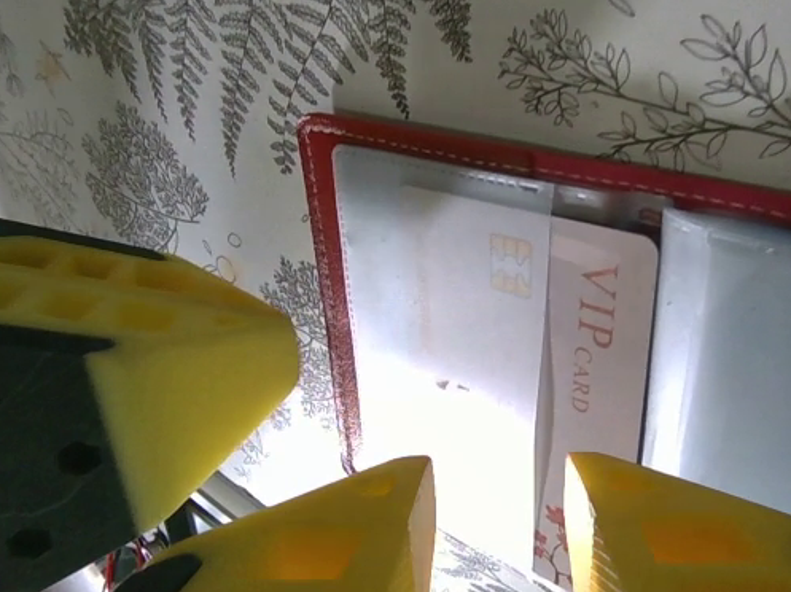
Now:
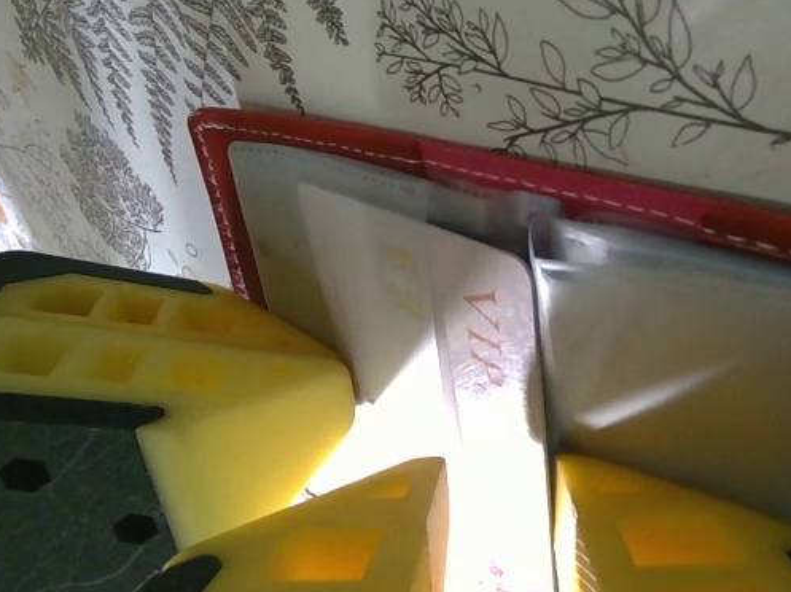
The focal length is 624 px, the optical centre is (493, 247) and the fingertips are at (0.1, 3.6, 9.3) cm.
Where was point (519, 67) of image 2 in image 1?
[636, 91]
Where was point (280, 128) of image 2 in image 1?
[389, 135]
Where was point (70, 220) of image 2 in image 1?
[73, 210]
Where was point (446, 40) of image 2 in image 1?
[571, 65]
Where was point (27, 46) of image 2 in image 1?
[72, 37]
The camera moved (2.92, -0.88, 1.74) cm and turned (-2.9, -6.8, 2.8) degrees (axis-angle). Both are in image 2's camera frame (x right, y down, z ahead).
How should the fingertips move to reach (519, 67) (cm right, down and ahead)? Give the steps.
In image 1: (636, 91)
Lens distortion: small
With the camera's turn undone = (636, 91) rotated by (2.9, 6.8, -2.8) degrees = (710, 42)
Disparity in x = 710 - 519 = 191 px
Pixels from centre = 710 - 493 = 217 px
Depth = (focal length · move right - pixels from centre · move ahead) / disparity = (624 · 2.92 - 217 · 1.74) / 191 = (1822.08 - 377.58) / 191 = 1444.5 / 191 = 7.6 cm
Right of the camera = (x - centre x) · depth / focal length = (519 - 493) · 7.6 / 624 = 0.3 cm
Down from the camera = (y - centre y) · depth / focal length = (67 - 247) · 7.6 / 624 = -2.2 cm
From the fingertips = (right, down, depth) - fingertips = (0.3, -2.2, 7.6) - (0.1, 3.6, 9.3) = (0.2, -5.8, -1.7) cm
Would the fingertips close on that exact spot? no
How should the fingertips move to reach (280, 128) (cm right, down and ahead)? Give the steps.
In image 1: (389, 135)
Lens distortion: small
With the camera's turn undone = (389, 135) rotated by (2.9, 6.8, -2.8) degrees = (457, 107)
Disparity in x = 457 - 280 = 177 px
Pixels from centre = 457 - 493 = -36 px
Depth = (focal length · move right - pixels from centre · move ahead) / disparity = (624 · 2.92 - (-36) · 1.74) / 177 = (1822.08 - (-62.64)) / 177 = 1884.72 / 177 = 10.6 cm
Right of the camera = (x - centre x) · depth / focal length = (280 - 493) · 10.6 / 624 = -3.6 cm
Down from the camera = (y - centre y) · depth / focal length = (128 - 247) · 10.6 / 624 = -2.0 cm
From the fingertips = (right, down, depth) - fingertips = (-3.6, -2.0, 10.6) - (0.1, 3.6, 9.3) = (-3.7, -5.6, 1.3) cm
Would the fingertips close on that exact spot? no
